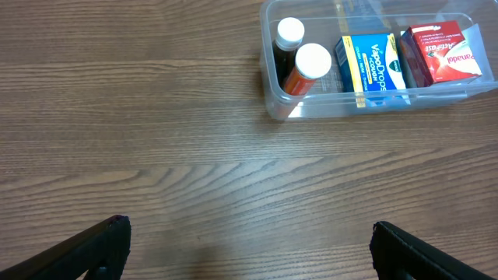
Q: Give me the width of the white ribbed cap at pixel (291, 27), please. (in centimetres) Number only.
A: 2.8
Q: Let me know the depth of the container at pixel (334, 19). (in centimetres) Number only.
A: 33.5
Q: Say the depth of the white ribbed cap at pixel (291, 27). (in centimetres) Number only.
A: 26.9
